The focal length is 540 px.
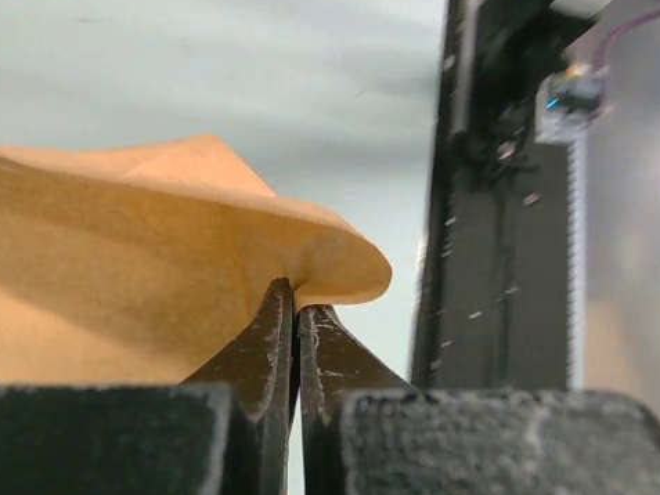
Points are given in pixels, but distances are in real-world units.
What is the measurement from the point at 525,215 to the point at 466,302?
0.352ft

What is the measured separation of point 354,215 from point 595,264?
9.15 inches

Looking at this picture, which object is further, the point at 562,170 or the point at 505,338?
the point at 562,170

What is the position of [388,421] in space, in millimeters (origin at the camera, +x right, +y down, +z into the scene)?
(4, 11, 34)

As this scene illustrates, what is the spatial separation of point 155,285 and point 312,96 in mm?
452

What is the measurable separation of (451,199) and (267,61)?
243 mm

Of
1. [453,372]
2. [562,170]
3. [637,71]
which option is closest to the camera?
[453,372]

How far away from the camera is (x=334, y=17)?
59.4 centimetres

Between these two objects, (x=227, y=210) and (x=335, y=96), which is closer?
(x=227, y=210)

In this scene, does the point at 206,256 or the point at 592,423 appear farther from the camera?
the point at 206,256

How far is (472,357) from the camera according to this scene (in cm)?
48.6

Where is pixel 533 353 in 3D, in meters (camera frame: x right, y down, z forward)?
(0.180, 0.093, 0.490)

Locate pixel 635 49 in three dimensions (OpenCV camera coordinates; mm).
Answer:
(339, -221, 603)

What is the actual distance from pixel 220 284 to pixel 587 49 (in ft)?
1.96

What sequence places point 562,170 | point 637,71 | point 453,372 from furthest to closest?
1. point 637,71
2. point 562,170
3. point 453,372

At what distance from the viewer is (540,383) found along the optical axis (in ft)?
1.58

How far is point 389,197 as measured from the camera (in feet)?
1.75

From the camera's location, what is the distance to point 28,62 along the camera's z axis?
54.8 cm

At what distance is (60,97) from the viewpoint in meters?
0.54

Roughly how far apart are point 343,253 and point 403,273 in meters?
0.39

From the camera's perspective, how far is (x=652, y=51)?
0.60 meters

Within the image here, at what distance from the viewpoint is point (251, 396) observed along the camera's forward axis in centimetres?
7.5

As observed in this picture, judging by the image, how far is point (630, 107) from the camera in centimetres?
57.8
